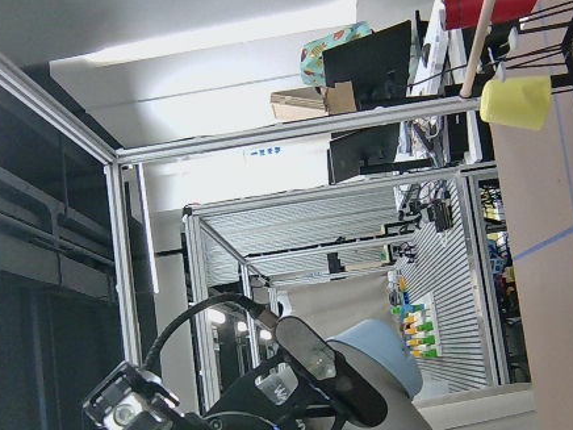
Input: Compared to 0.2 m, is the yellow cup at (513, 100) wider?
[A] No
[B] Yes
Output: [A]
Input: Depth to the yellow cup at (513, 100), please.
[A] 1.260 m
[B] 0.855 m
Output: [B]
